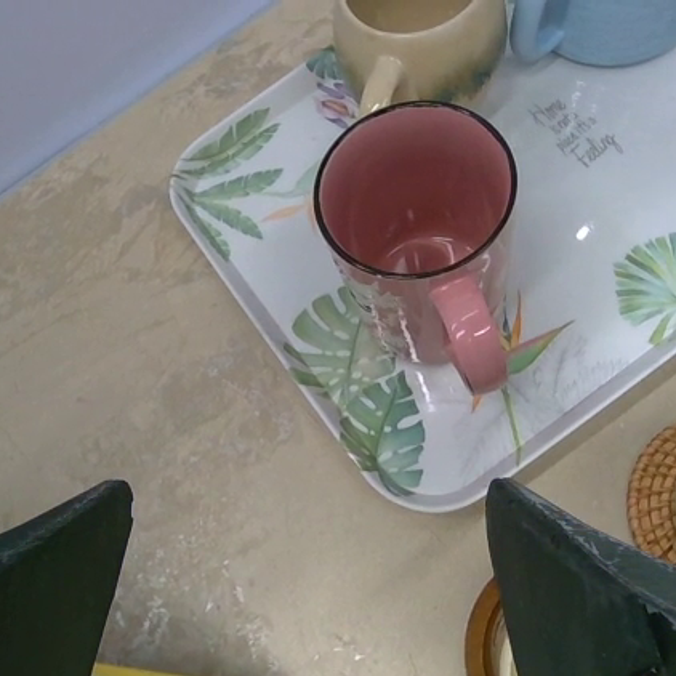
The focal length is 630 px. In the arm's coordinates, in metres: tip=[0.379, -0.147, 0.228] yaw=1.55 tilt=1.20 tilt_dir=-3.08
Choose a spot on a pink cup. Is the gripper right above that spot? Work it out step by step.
Pink cup: at (417, 185)
Spot straight below the gripper: (400, 569)
Offset right in the picture: about 0.025 m
Offset up in the picture: about 0.181 m
Picture right, in the arm's axes = (cos(yaw), sin(yaw)) = (cos(1.55), sin(1.55)) = (0.021, 1.000)
Picture up, in the arm's axes = (-sin(yaw), cos(yaw)) = (-1.000, 0.021)
Move = offset right * picture right + offset up * picture up = 0.025 * (0.021, 1.000) + 0.181 * (-1.000, 0.021) = (-0.180, 0.029) m
Goal = tip + move = (0.379, -0.147) + (-0.180, 0.029) = (0.199, -0.118) m
Distance to move = sqrt((-0.180)^2 + 0.029^2) = 0.182 m
Lined up (within 0.02 m)? 0.182 >= 0.02, so no
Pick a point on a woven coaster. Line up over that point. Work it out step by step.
Woven coaster: at (659, 465)
Spot straight below the gripper: (400, 569)
Offset right in the picture: about 0.139 m
Offset up in the picture: about 0.049 m
Picture right, in the arm's axes = (cos(yaw), sin(yaw)) = (cos(1.55), sin(1.55)) = (0.021, 1.000)
Picture up, in the arm's axes = (-sin(yaw), cos(yaw)) = (-1.000, 0.021)
Move = offset right * picture right + offset up * picture up = 0.139 * (0.021, 1.000) + 0.049 * (-1.000, 0.021) = (-0.046, 0.140) m
Goal = tip + move = (0.379, -0.147) + (-0.046, 0.140) = (0.333, -0.007) m
Distance to move = sqrt((-0.046)^2 + 0.140^2) = 0.147 m
Lined up before the move (within 0.02 m)? 0.147 >= 0.02, so no
